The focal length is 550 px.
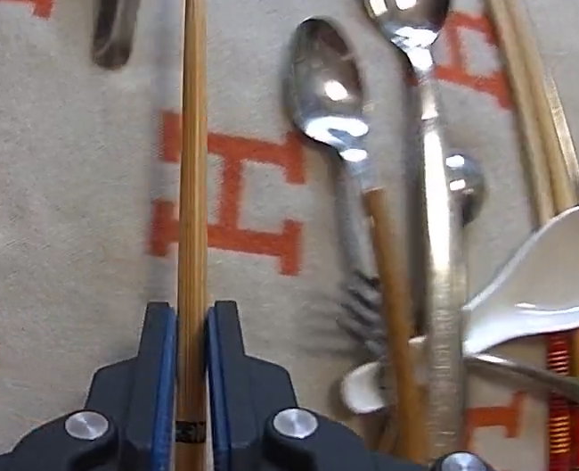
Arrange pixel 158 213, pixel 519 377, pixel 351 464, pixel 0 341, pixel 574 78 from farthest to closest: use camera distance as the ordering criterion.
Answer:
pixel 574 78
pixel 519 377
pixel 158 213
pixel 0 341
pixel 351 464

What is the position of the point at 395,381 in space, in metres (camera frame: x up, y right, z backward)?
(-0.042, 0.032, -0.154)

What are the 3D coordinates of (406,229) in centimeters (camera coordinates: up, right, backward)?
(0.1, 3.9, -18.0)

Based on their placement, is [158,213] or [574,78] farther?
[574,78]

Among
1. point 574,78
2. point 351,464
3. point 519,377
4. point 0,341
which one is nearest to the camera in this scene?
point 351,464

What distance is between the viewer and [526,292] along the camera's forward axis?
0.592 ft

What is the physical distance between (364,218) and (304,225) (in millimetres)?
21

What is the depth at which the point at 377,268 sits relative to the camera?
6.29 inches

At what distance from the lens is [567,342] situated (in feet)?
0.615

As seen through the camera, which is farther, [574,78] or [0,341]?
[574,78]

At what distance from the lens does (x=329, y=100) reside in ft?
0.571

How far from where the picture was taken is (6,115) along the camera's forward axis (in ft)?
0.487

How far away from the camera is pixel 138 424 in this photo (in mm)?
82

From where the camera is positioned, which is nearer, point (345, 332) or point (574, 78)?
point (345, 332)

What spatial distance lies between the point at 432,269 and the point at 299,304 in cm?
4.5

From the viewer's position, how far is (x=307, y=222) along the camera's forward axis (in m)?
0.170

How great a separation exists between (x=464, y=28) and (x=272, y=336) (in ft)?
0.474

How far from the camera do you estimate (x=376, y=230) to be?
160mm

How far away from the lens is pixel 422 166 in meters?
0.185

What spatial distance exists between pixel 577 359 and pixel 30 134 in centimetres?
20.9

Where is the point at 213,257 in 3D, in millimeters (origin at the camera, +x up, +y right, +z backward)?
(-6, -22, -159)

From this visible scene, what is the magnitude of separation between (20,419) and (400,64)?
0.568ft
